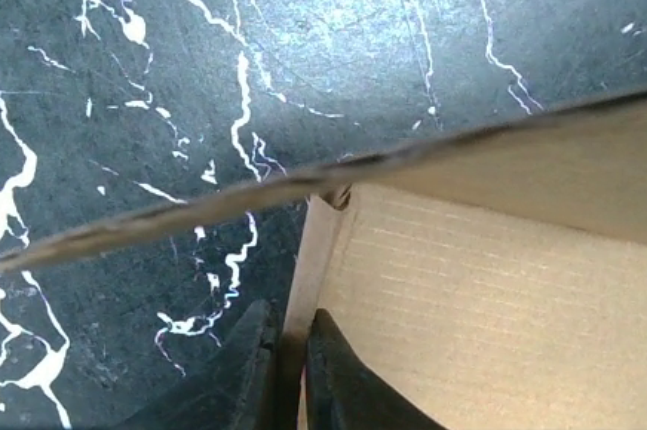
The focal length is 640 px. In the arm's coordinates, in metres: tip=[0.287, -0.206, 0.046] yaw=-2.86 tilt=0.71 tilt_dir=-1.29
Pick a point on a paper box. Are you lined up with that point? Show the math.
Paper box: pixel (640, 263)
Going straight down, the gripper lands at: (289, 287)
Gap right in the image: about 0.096 m
Gap up in the image: about 0.008 m
Image right, in the arm's axes = (cos(yaw), sin(yaw)) = (cos(-2.86), sin(-2.86)) = (-0.961, -0.278)
Image up, in the arm's axes = (-sin(yaw), cos(yaw)) = (0.278, -0.961)
Move = gap right * image right + gap up * image up = 0.096 * (-0.961, -0.278) + 0.008 * (0.278, -0.961) = (-0.090, -0.034) m
Goal = tip + move = (0.287, -0.206) + (-0.090, -0.034) = (0.197, -0.240) m
Distance to move = sqrt((-0.090)^2 + (-0.034)^2) = 0.096 m
Lined up (within 0.02 m)? 0.096 >= 0.02, so no
